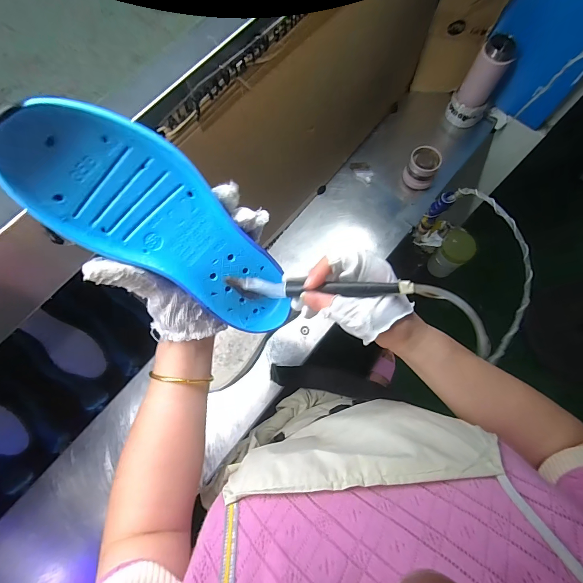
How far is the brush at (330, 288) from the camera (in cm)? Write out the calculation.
Edges: (231, 287), (414, 287)
Actual size parallel to the image plane ~ 16.1 cm
Apparent size = 414 - 231 = 183 px
Focal length ~ 330 px
Depth = focal length * actual size / apparent size = 330 * 16.1 / 183 = 29.0 cm
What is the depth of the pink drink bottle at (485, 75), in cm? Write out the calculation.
Edges: (507, 34), (454, 127)
Actual size parallel to the image plane ~ 23.3 cm
Apparent size = sqrt((507 - 454)**2 + (127 - 34)**2) = 107 px
Depth = focal length * actual size / apparent size = 330 * 23.3 / 107 = 71.9 cm
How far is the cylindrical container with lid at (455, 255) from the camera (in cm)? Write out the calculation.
Edges: (467, 231), (434, 277)
Actual size parallel to the image plane ~ 13.7 cm
Apparent size = sqrt((467 - 434)**2 + (277 - 231)**2) = 57 px
Depth = focal length * actual size / apparent size = 330 * 13.7 / 57 = 79.3 cm
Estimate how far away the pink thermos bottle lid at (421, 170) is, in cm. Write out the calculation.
Edges: (432, 146), (411, 189)
Actual size parallel to the image plane ~ 10.5 cm
Apparent size = sqrt((432 - 411)**2 + (189 - 146)**2) = 48 px
Depth = focal length * actual size / apparent size = 330 * 10.5 / 48 = 72.2 cm
